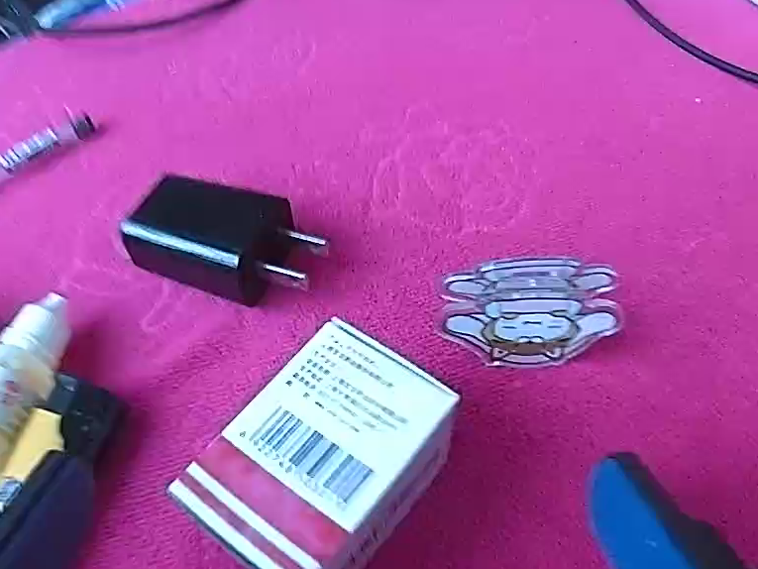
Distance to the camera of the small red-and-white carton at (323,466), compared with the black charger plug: closer.
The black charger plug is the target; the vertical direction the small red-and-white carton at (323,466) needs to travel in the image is up.
